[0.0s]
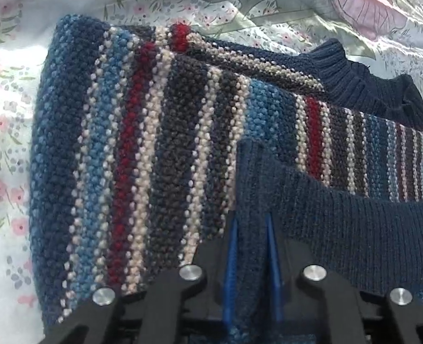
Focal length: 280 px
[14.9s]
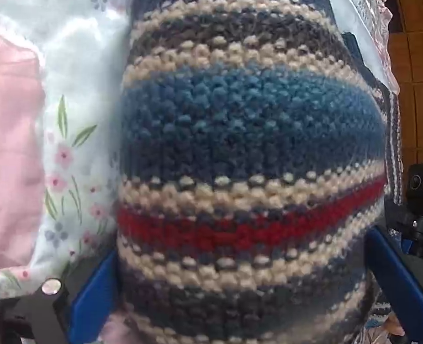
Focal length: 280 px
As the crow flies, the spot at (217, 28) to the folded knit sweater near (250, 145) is 0.031 m.
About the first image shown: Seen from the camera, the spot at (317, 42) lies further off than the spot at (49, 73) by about 0.102 m.
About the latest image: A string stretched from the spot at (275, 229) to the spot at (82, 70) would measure 0.072 m.
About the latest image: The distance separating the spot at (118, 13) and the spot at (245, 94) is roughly 0.055 m.
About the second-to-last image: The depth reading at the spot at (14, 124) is 0.101 m.
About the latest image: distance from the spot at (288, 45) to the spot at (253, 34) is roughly 0.010 m
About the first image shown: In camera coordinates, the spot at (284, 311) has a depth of 0.068 m.
